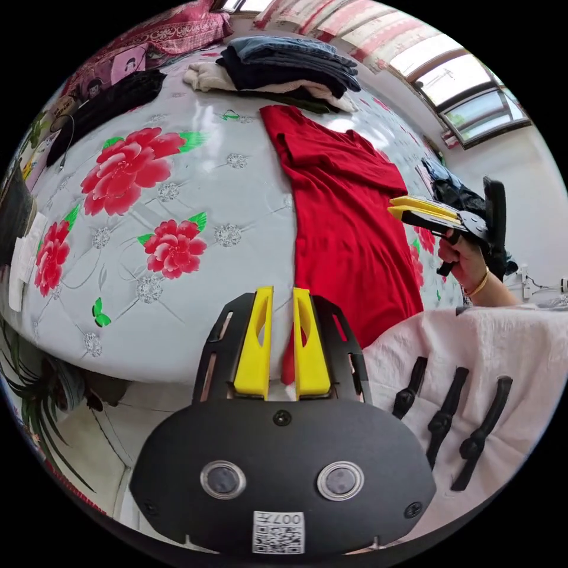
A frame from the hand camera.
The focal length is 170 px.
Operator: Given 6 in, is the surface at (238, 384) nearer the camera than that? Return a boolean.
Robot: true
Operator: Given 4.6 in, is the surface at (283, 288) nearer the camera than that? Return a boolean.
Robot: false
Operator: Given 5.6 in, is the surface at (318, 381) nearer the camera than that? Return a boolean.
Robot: true
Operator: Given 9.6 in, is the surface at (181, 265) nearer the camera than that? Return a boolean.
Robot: true
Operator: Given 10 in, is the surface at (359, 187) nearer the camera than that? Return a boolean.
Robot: false
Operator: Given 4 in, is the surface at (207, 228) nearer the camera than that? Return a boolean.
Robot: false
